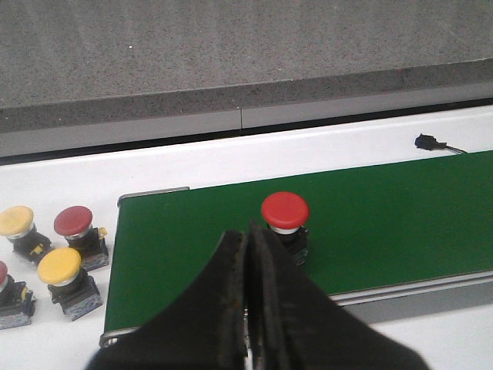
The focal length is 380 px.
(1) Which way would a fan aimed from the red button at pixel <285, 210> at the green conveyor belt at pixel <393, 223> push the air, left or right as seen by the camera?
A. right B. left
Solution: A.
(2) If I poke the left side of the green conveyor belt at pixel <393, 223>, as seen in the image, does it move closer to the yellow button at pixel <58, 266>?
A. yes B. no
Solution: B.
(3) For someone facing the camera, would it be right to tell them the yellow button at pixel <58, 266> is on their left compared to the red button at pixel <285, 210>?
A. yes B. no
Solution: B.
